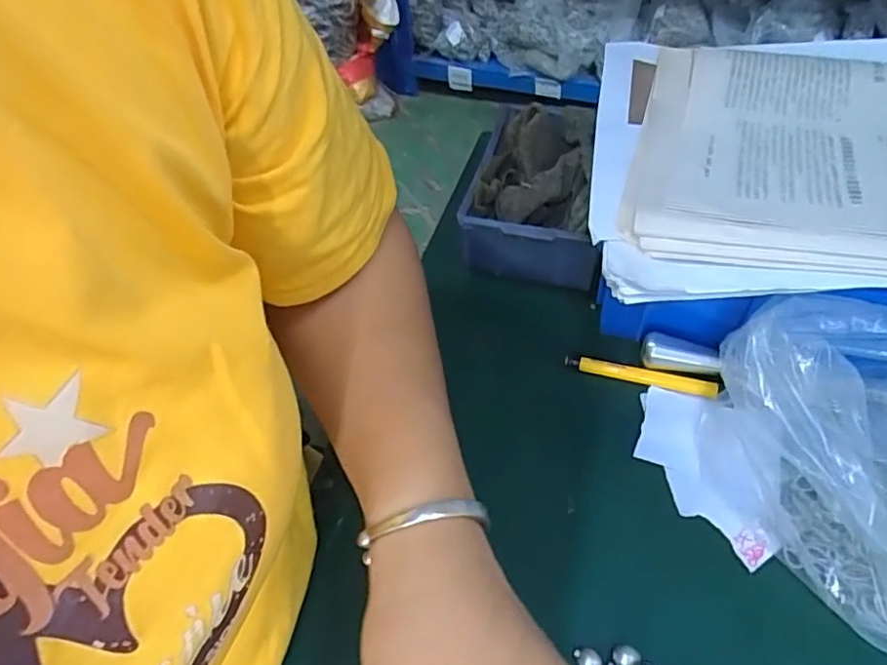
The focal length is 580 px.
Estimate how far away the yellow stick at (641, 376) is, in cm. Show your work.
Opposite edges: (565, 360), (718, 392)
Real size: about 9.5 cm
Apparent size = sqrt((718 - 565)^2 + (392 - 360)^2) = 156 px
Depth = focal length * real size / apparent size = 580 * 9.5 / 156 = 35.3 cm
